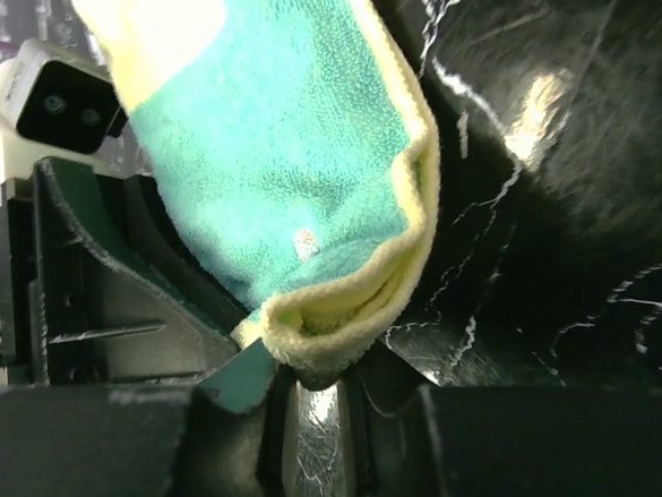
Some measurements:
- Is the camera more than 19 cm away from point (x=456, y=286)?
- No.
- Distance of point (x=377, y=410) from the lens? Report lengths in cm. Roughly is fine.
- It's 6 cm away.
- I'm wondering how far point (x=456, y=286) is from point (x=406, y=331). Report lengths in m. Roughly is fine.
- Estimated: 0.03 m.
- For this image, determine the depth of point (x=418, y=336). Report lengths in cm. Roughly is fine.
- Estimated at 14 cm.
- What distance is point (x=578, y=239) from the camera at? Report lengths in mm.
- I'd say 104 mm.
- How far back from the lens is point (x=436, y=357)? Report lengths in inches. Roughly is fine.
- The camera is 6 in from point (x=436, y=357).
